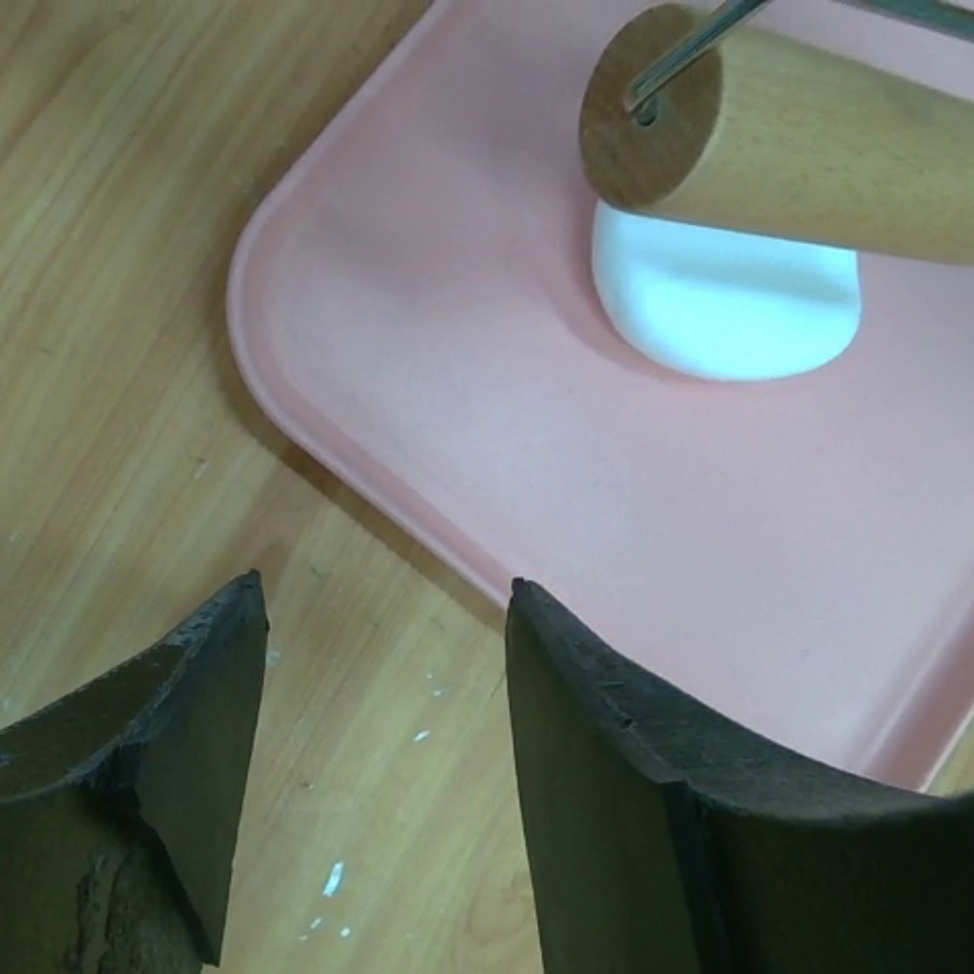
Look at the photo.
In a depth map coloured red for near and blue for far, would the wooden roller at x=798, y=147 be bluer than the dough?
no

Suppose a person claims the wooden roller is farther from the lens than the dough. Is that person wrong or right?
wrong

